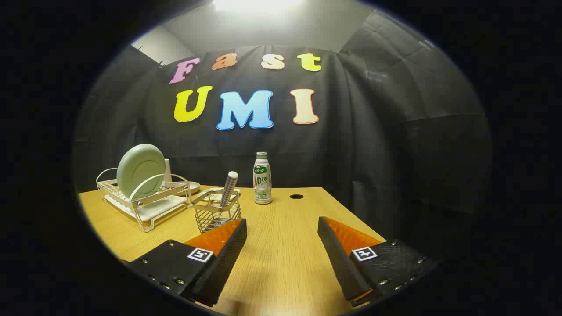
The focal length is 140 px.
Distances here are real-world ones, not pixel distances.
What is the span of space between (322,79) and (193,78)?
1.02 metres

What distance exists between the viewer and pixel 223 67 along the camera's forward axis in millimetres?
801

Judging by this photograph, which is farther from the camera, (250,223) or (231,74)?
(231,74)

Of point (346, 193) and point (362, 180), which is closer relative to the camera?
point (362, 180)

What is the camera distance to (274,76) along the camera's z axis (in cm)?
84.6

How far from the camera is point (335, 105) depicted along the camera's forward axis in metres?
0.87

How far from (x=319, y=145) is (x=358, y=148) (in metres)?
0.24

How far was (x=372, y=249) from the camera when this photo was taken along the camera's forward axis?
0.06 meters

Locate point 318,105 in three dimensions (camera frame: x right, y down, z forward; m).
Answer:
(0.225, -0.446, 0.870)

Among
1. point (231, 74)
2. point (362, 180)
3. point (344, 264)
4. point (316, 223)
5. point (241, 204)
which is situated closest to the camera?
point (344, 264)

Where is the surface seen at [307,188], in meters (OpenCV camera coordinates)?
(0.111, 0.142, 0.687)

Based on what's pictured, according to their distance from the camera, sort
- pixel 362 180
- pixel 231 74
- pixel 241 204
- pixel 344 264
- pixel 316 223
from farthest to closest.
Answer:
pixel 231 74
pixel 362 180
pixel 241 204
pixel 316 223
pixel 344 264

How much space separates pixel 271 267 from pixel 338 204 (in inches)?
13.66

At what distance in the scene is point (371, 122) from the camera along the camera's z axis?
26.86 inches

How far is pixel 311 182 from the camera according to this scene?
854 mm

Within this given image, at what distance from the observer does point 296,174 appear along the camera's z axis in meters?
0.85

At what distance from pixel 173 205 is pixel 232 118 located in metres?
0.68

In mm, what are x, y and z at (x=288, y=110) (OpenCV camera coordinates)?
(22, -384, 855)

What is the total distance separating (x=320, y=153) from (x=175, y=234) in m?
0.84

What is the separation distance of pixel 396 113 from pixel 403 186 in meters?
0.40

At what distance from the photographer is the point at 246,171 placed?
2.688 ft

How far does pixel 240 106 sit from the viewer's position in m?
0.82
